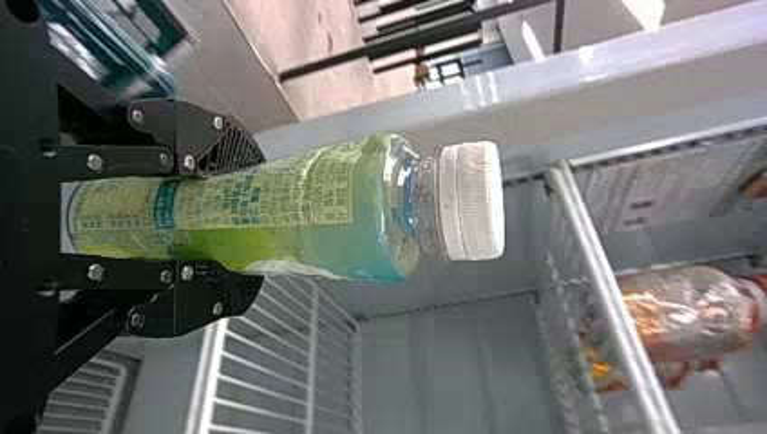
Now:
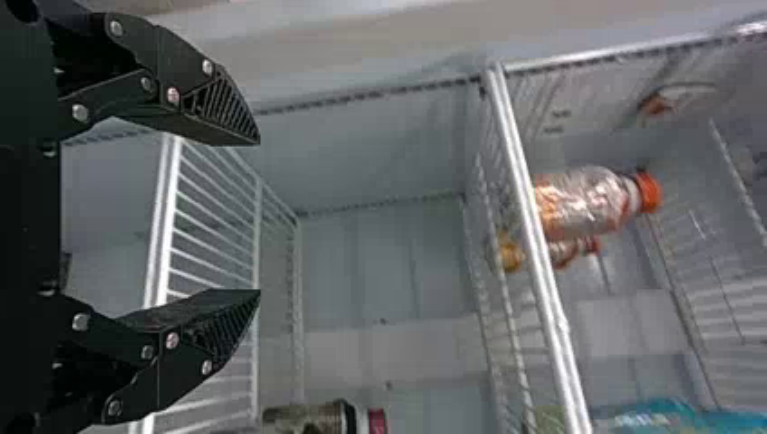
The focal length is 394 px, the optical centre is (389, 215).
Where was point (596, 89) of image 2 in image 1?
[681, 176]
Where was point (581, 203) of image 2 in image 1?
[691, 314]
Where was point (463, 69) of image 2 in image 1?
[524, 168]
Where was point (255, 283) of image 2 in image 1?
[311, 403]
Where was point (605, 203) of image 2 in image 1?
[723, 313]
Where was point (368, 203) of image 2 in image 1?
[431, 306]
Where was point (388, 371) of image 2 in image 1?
out of view
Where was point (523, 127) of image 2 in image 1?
[599, 221]
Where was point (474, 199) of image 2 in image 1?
[550, 301]
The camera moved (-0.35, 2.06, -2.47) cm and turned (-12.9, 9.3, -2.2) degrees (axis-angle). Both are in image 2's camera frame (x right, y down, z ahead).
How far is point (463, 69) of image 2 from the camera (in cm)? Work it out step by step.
Same point in image 1: (524, 168)
Lens distortion: small
With the camera's turn undone = (524, 168) rotated by (12.9, -9.3, 2.2) degrees = (464, 82)
Shift in y = 82 - 69 = 13 px
Pixels from centre = 82 - 215 = -133 px
Depth = (focal length * move down - pixels from centre * move ahead) / shift = (394 * 2.06 - (-133) * (-2.47)) / 13 = (811.64 - 328.51) / 13 = 483.13 / 13 = 37.2 cm
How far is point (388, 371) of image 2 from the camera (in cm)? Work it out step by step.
Same point in image 1: out of view, so can't triangulate
Estimated depth ≈ 57.6 cm
